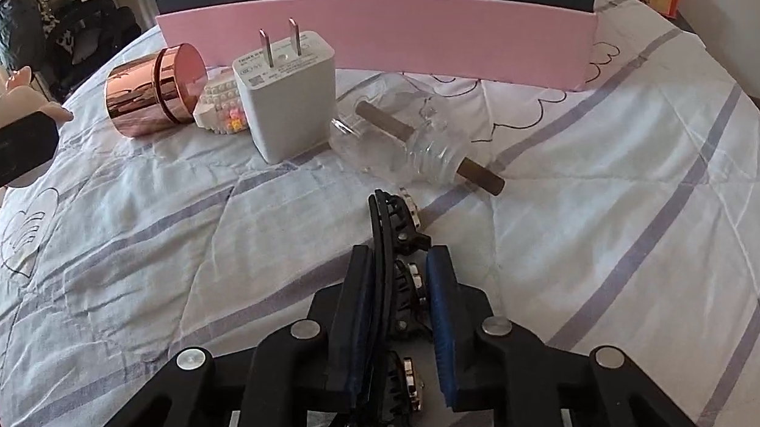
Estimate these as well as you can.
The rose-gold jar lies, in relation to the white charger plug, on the left side of it in the image.
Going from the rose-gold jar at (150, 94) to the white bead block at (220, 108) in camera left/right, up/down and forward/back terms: 1.7 inches to the right, 0.4 inches down and 0.0 inches forward.
